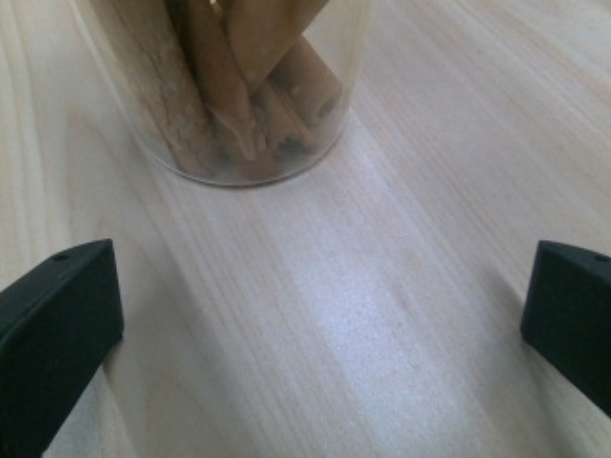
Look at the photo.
### depth from camera for pixel column 482, row 256
Use millimetres. Tell me briefly.
107 millimeters, roughly.

### How far back from the lens is pixel column 249, row 79, in millimetres? Answer in a sentence.
Its depth is about 87 millimeters.

### Camera distance of pixel column 451, row 287, in millimetres? Tell me briefly.
103 millimeters, roughly.

### If you measured straight from pixel column 432, row 201 to pixel column 451, row 287 with a ruler, what would you get, in millimetres? Answer in a sentence.
It's about 24 millimeters.

